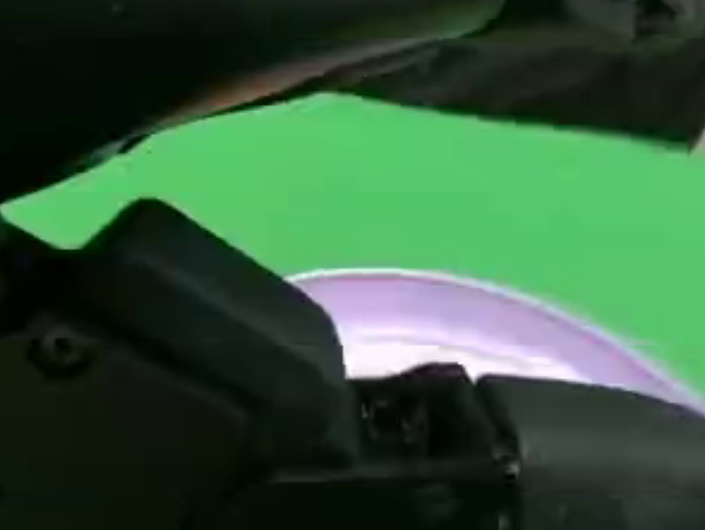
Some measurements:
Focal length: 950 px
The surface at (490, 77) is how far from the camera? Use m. 1.02 metres or so.
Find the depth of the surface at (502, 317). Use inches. It's 13 inches away.
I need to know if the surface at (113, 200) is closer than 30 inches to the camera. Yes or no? Yes
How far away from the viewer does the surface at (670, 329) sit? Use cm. I'd estimate 39 centimetres.
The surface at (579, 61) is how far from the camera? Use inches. 40 inches from the camera.
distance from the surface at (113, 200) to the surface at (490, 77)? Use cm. Around 70 centimetres, point to point.
